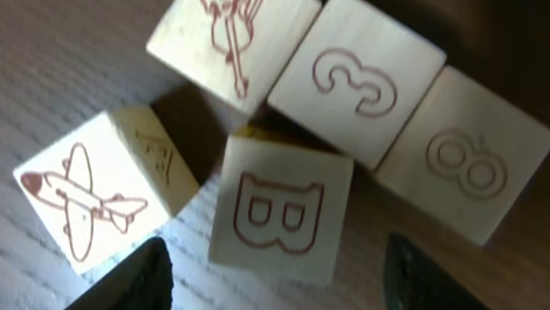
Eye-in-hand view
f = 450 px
What is the airplane block located at [106, 184]'s position relative to the fingertips, in the tool frame?
Left: 38 millimeters, then up: 12 millimeters, then forward: 16 millimeters.
